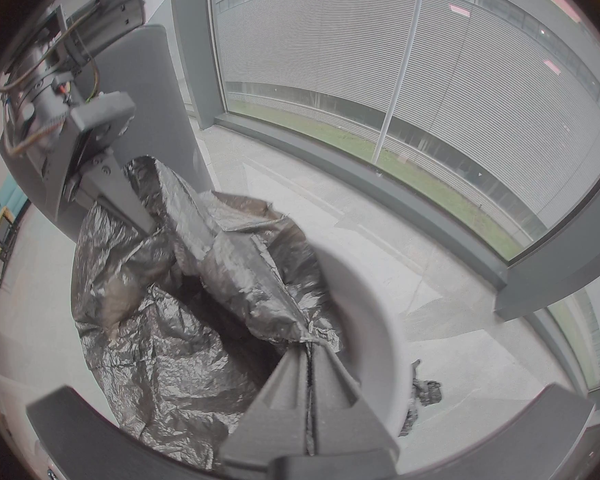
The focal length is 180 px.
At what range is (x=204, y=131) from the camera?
777 mm

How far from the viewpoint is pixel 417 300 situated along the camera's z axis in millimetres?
312

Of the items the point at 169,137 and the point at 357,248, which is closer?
the point at 169,137

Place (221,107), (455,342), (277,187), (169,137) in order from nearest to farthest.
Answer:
(169,137), (455,342), (277,187), (221,107)

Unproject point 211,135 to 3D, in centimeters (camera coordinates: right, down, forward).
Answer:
(-43.0, -50.5, 73.5)

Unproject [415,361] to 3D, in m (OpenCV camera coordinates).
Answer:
(0.233, 0.246, 0.271)

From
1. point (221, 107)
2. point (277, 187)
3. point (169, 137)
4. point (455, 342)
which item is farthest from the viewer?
point (221, 107)

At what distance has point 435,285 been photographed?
32.2 cm

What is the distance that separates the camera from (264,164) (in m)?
0.566

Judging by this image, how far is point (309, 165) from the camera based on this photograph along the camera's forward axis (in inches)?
21.57

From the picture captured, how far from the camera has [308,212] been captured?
0.448 metres

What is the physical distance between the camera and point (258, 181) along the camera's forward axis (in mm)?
523

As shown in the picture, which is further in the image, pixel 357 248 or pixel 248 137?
pixel 248 137

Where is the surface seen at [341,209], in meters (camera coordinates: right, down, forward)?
(0.107, -0.078, 0.447)

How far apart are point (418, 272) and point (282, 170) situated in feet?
1.564

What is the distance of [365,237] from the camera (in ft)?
1.307

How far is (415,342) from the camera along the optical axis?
0.964 ft

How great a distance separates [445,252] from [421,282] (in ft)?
0.391

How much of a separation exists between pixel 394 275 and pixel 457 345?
240mm

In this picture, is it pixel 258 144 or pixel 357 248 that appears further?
pixel 258 144

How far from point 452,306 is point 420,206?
0.252 m

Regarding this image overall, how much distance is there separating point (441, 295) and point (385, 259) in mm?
155

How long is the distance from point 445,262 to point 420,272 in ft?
0.279
